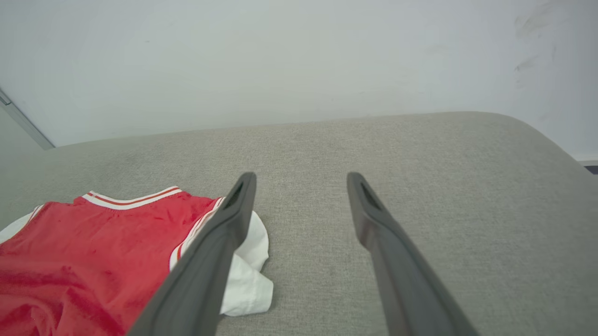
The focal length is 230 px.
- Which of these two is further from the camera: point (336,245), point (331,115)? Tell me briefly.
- Point (331,115).
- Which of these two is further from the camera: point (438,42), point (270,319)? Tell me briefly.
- Point (438,42).
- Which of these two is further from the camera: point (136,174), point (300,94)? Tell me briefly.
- Point (300,94).
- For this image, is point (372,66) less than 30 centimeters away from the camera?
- No.
